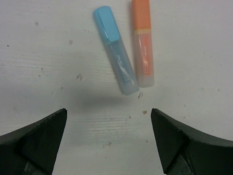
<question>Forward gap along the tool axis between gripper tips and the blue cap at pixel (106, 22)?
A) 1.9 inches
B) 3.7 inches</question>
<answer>B) 3.7 inches</answer>
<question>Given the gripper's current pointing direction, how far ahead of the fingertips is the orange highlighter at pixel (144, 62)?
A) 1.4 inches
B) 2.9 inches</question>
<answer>B) 2.9 inches</answer>
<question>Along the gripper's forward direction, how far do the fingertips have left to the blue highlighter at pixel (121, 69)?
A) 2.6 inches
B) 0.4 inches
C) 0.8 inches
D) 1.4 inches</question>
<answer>A) 2.6 inches</answer>
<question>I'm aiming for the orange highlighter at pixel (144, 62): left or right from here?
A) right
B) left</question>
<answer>A) right</answer>
